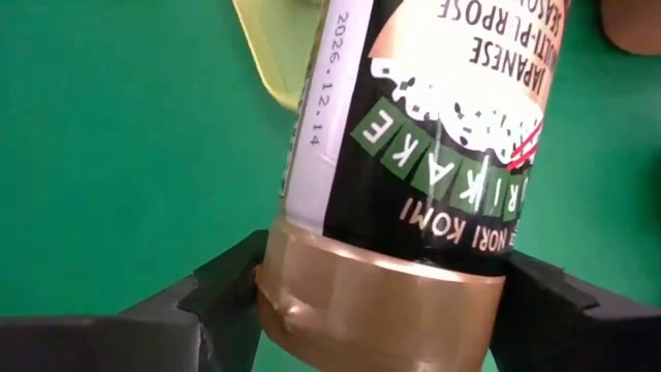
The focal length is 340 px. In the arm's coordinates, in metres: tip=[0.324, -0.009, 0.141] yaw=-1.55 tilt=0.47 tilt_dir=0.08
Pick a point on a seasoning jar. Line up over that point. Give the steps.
Seasoning jar: pixel (434, 123)
Where the gripper would land: (367, 244)
Gap right in the picture: about 0.010 m
Gap up in the picture: about 0.026 m
Picture right, in the arm's axes = (cos(yaw), sin(yaw)) = (cos(-1.55), sin(-1.55)) = (0.021, -1.000)
Picture up, in the arm's axes = (-sin(yaw), cos(yaw)) = (1.000, 0.021)
Move = gap right * picture right + gap up * picture up = 0.010 * (0.021, -1.000) + 0.026 * (1.000, 0.021) = (0.026, -0.009) m
Target = tip + move = (0.324, -0.009) + (0.026, -0.009) = (0.350, -0.018) m
Distance to move = sqrt(0.026^2 + (-0.009)^2) = 0.028 m
Lined up to begin with (within 0.02 m)? 0.028 >= 0.02, so no
